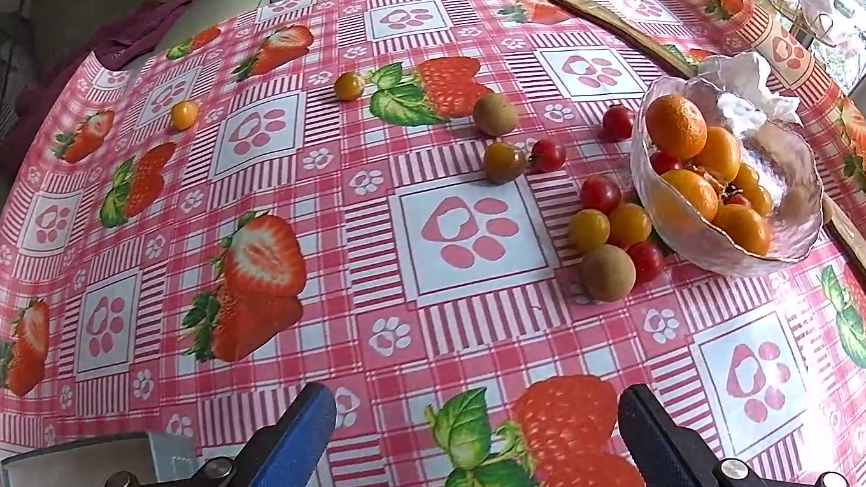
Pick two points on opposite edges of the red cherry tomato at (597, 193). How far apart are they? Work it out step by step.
True span ≈ 2.1 cm
Opposite edges: (581, 188), (620, 200)
Apparent span = √((620 - 581)² + (200 - 188)²) = 41 px
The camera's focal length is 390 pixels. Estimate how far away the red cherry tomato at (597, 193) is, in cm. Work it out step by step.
Depth = focal length · true span / apparent span = 390 · 2.1 / 41 = 20.0 cm
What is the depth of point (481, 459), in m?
0.152
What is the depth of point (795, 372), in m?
0.163
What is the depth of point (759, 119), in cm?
19.0
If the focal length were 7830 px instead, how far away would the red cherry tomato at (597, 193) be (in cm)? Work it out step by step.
Depth = focal length · true span / apparent span = 7830 · 2.1 / 41 = 401.0 cm
